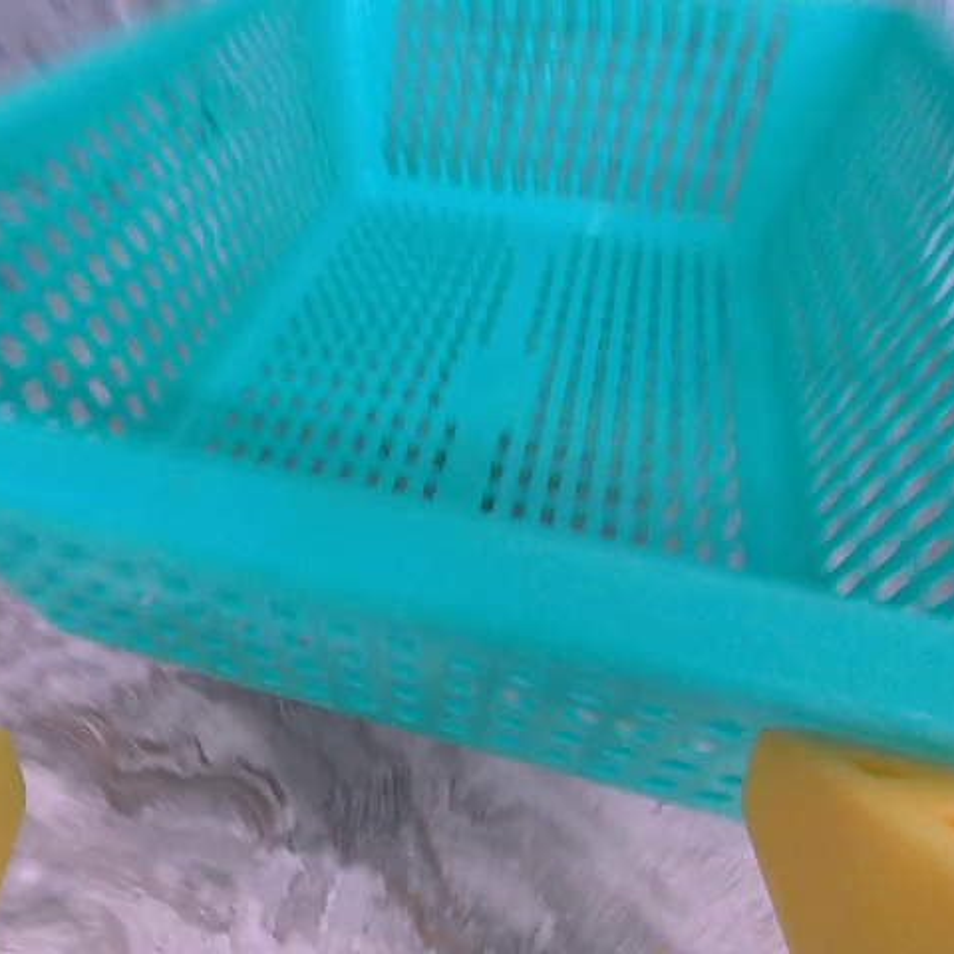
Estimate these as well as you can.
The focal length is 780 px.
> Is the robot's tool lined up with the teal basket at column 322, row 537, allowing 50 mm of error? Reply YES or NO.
YES
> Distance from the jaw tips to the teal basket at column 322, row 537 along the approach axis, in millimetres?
about 14 mm
